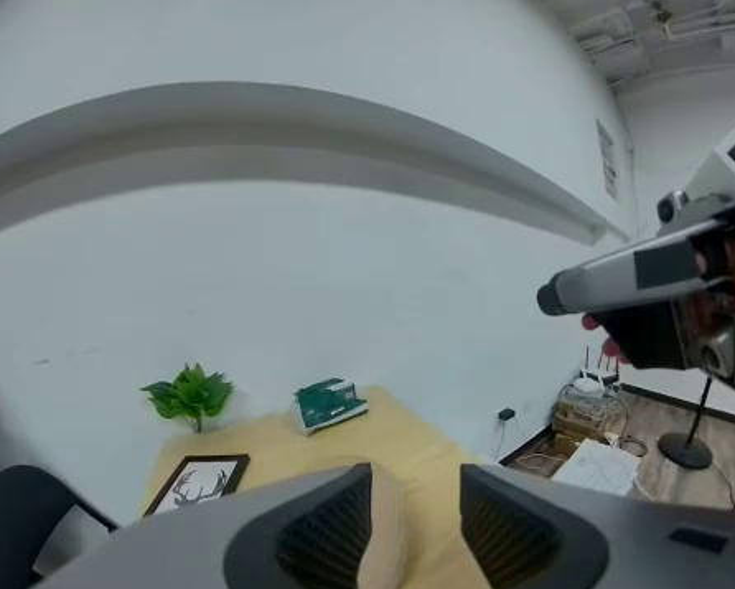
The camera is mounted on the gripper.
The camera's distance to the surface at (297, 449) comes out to 461 millimetres.
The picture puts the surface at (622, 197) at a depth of 1365 millimetres.
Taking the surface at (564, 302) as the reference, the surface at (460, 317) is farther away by 778 millimetres.
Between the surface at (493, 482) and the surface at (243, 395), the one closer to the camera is the surface at (493, 482).
